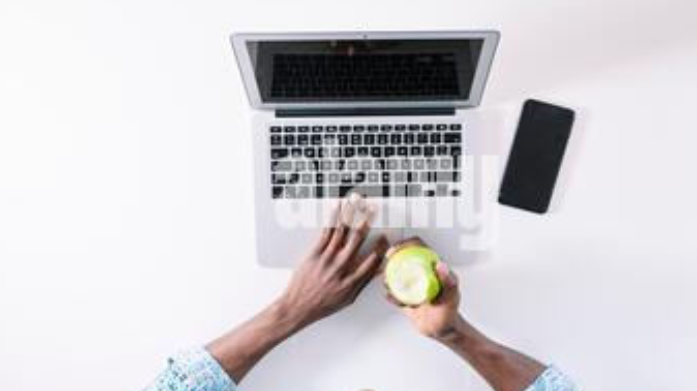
Question: width check, the smartphone vs 0.1 feet: is it wider
Write 1 for yes and 0 for no.
Answer: 1

Question: Give me the width of the laptop, please. Round it. Write numbers in words.
Answer: one foot

Question: Does the bitten apple at x=412, y=276 fit in 0.1 feet of space side to side? Write 1 for yes and 0 for no.
Answer: 0

Question: What does the silver laptop lid measure lengthwise? Round it. Write numbers in words.
Answer: one foot

Question: Find the depth of the smartphone. Round it. Write numbers in words.
Answer: five feet

